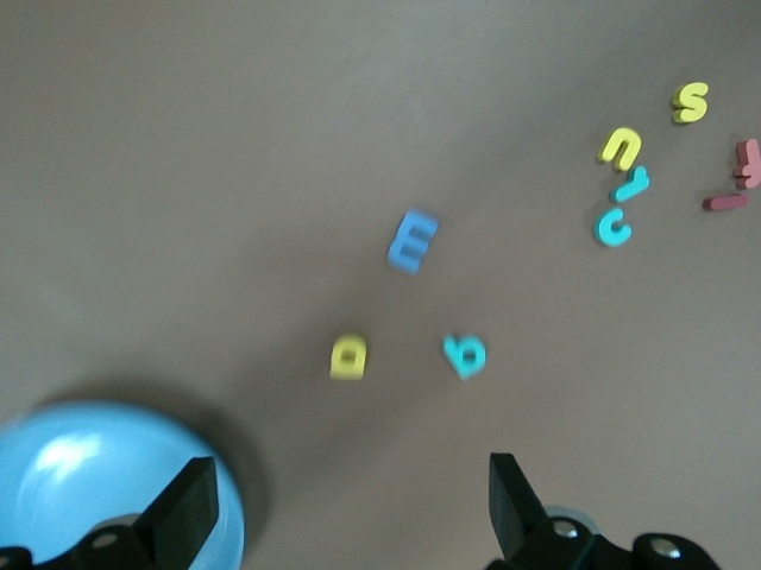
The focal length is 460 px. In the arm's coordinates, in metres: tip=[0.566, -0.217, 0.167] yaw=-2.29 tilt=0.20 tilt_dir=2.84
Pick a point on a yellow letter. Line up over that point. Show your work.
Yellow letter: pixel (347, 356)
Spot straight below the gripper: (349, 314)
Error right in the picture ≈ -0.003 m
Error up in the picture ≈ -0.033 m
Picture right, in the arm's axes = (cos(yaw), sin(yaw)) = (cos(-2.29), sin(-2.29)) = (-0.659, -0.752)
Picture up, in the arm's axes = (-sin(yaw), cos(yaw)) = (0.752, -0.659)
Move = error right × picture right + error up × picture up = -0.003 × (-0.659, -0.752) + (-0.033) × (0.752, -0.659) = (-0.023, 0.024) m
New position = tip + move = (0.566, -0.217) + (-0.023, 0.024) = (0.543, -0.193) m
Length of the move = √((-0.023)² + 0.024²) = 0.033 m
Already lined up (within 0.02 m)? 0.033 ≥ 0.02, so no
